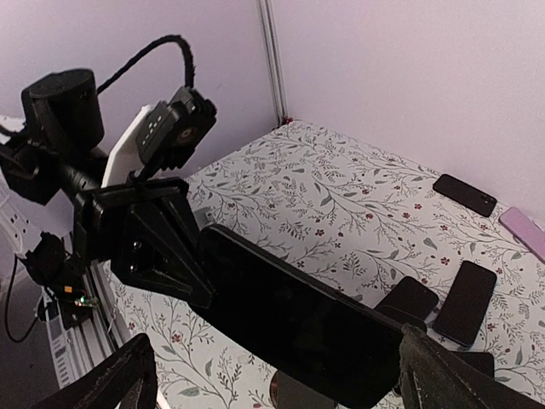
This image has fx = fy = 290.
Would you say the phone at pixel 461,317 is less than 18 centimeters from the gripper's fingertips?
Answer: No.
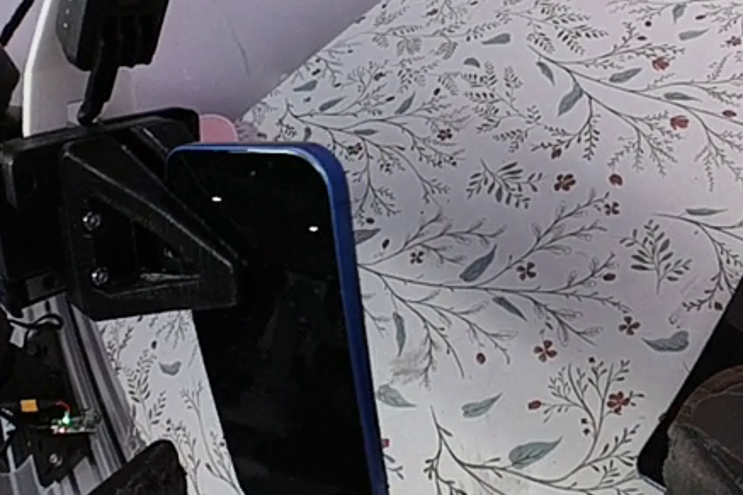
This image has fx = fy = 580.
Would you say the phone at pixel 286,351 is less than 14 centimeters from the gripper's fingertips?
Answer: Yes.
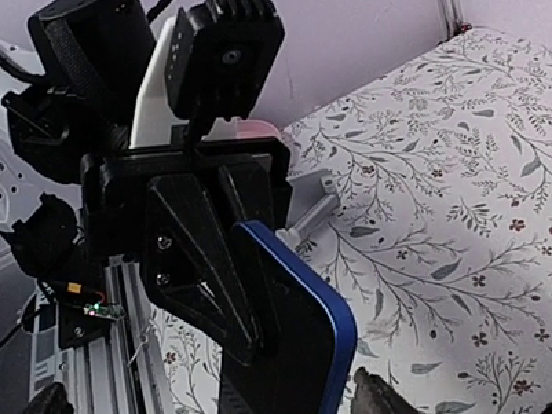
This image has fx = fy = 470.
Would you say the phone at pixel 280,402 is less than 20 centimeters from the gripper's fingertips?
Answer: Yes.
